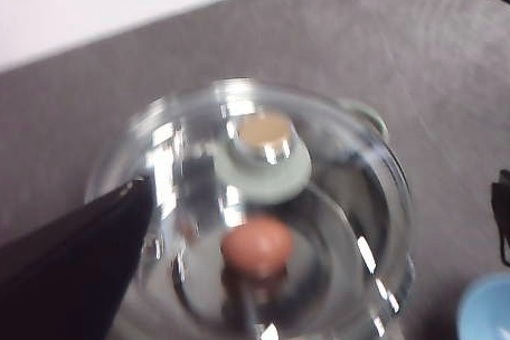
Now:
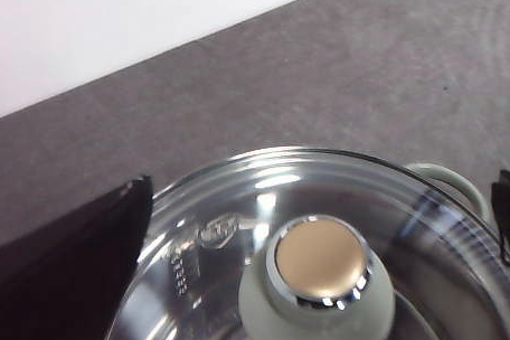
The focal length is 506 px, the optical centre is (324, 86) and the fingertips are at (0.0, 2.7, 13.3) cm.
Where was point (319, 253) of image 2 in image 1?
[265, 131]
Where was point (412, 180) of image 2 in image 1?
[334, 107]
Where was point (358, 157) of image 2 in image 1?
[299, 93]
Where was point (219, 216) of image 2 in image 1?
[202, 138]
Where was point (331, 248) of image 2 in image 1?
[272, 128]
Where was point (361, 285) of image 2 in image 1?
[288, 146]
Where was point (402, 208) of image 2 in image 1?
[324, 126]
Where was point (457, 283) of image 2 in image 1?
[354, 173]
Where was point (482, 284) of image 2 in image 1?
[371, 170]
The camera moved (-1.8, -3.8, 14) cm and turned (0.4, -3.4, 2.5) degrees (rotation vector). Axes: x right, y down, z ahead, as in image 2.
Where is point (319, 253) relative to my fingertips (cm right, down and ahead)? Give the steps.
Same point in image 1: (265, 131)
Lens distortion: small
Without the rotation = (265, 131) rotated by (-0.4, 3.4, -2.5) degrees = (297, 136)
Shift in y = 136 - 253 = -117 px
Pixels from centre = 136 - 86 = 50 px
Depth = (focal length * move down - pixels from centre * move ahead) / shift = (506 * (-3.8) - 50 * 14) / (-117) = (-1922.8 - 700) / (-117) = -2622.8 / (-117) = 22.4 cm
Right of the camera = (x - centre x) * depth / focal length = (319 - 324) * 22.4 / 506 = -0.2 cm
Down from the camera = (y - centre y) * depth / focal length = (253 - 86) * 22.4 / 506 = 7.4 cm
Offset = (right, down, depth) - fingertips = (-0.2, 7.4, 22.4) - (0.0, 2.7, 13.3) = (-0.2, 4.7, 9.1) cm
If I closed now, would that point be between the fingertips? no
